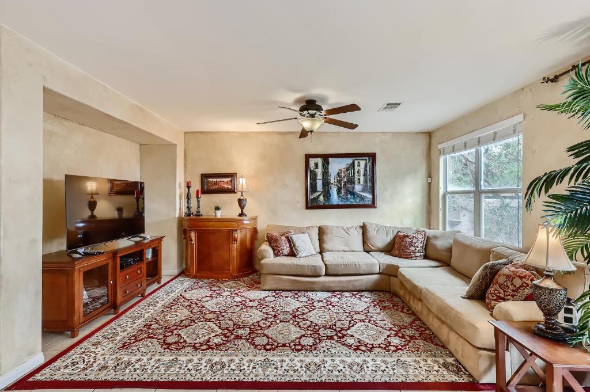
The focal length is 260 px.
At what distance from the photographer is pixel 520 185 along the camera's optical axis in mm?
3072

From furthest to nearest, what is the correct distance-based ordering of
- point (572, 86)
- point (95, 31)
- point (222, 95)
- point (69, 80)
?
point (222, 95) > point (69, 80) > point (95, 31) > point (572, 86)

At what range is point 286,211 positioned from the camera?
198 inches

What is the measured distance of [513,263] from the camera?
2.37m

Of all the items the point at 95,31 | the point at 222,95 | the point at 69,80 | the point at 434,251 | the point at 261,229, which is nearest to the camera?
the point at 95,31

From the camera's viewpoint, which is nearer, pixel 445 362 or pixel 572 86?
pixel 572 86

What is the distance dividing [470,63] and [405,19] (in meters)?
1.05

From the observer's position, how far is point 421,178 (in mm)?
5066

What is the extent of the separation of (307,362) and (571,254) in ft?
6.66

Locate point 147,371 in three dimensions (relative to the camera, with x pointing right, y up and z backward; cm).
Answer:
(-117, -139, -209)

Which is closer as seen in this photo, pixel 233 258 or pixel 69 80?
pixel 69 80

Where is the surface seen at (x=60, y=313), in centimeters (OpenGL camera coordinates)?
(-224, -113, -252)

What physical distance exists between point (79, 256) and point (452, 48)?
3.97 meters

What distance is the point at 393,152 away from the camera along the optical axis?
16.5 ft

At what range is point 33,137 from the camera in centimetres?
214

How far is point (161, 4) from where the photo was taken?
1.64 m

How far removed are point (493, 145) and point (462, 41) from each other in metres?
2.09

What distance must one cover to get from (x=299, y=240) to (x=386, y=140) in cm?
258

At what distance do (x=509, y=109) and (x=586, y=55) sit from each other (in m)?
0.85

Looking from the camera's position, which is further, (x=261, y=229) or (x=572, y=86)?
(x=261, y=229)

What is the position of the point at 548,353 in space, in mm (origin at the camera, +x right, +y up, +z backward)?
(1479, -920, -1534)

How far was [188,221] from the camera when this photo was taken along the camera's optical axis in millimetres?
4492

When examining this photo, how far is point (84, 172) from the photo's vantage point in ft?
11.2
